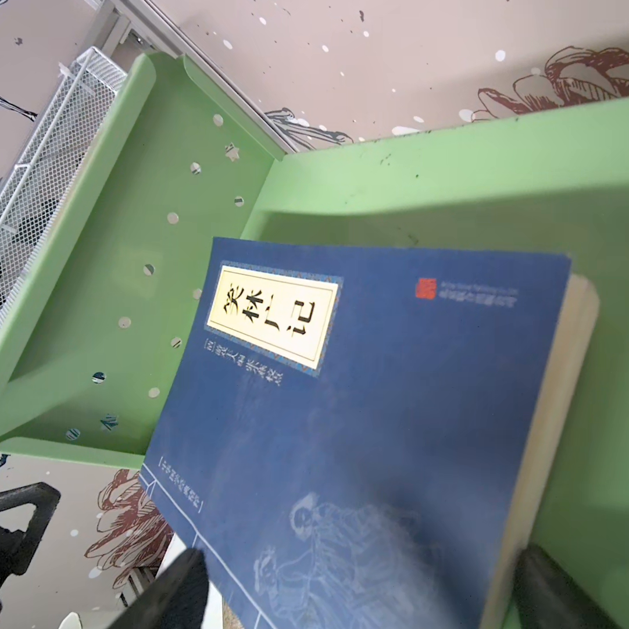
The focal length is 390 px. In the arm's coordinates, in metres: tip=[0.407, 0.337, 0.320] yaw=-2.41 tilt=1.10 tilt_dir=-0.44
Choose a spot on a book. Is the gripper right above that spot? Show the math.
Book: at (354, 442)
Going straight down, the gripper lands at: (387, 566)
Error right in the image ≈ -0.009 m
Error up in the image ≈ 0.032 m
Image right, in the arm's axes = (cos(yaw), sin(yaw)) = (cos(-2.41), sin(-2.41)) = (-0.744, -0.668)
Image up, in the arm's axes = (-sin(yaw), cos(yaw)) = (0.668, -0.744)
Move = error right · image right + error up · image up = -0.009 · (-0.744, -0.668) + 0.032 · (0.668, -0.744) = (0.028, -0.018) m
Goal = tip + move = (0.407, 0.337) + (0.028, -0.018) = (0.435, 0.319) m
Length of the move = √(0.028² + (-0.018)²) = 0.033 m
Lined up (within 0.02 m)? 0.033 ≥ 0.02, so no
